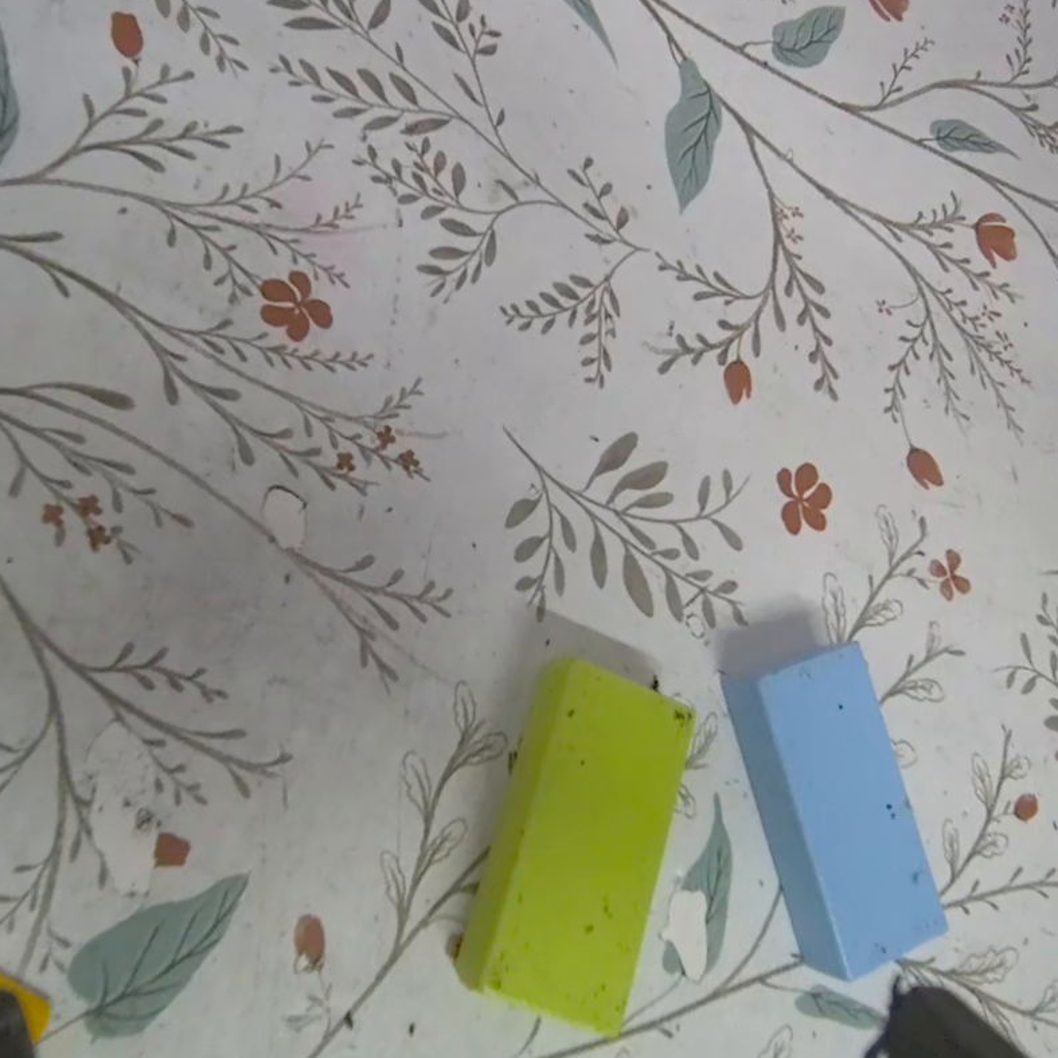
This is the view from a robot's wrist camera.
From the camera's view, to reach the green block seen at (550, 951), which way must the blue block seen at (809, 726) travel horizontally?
left
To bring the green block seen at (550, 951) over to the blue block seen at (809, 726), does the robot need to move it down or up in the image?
up
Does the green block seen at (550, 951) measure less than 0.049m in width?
Yes.
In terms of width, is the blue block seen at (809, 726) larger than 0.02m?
Yes.
